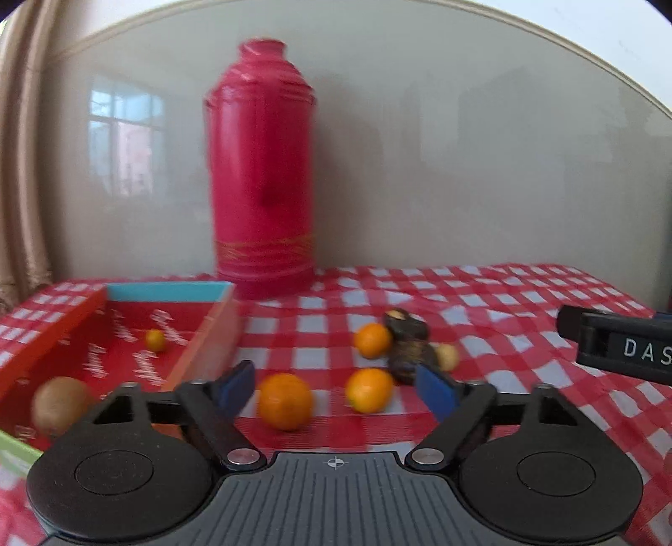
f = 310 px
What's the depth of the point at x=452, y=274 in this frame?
48.5 cm
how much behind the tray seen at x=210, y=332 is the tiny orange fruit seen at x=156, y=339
5.3 cm
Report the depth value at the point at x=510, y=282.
45.2 cm
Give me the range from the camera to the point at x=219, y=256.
39.4 cm
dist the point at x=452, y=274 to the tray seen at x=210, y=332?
39.4 cm
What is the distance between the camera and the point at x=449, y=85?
44.0 cm
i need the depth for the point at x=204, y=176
47.5 cm
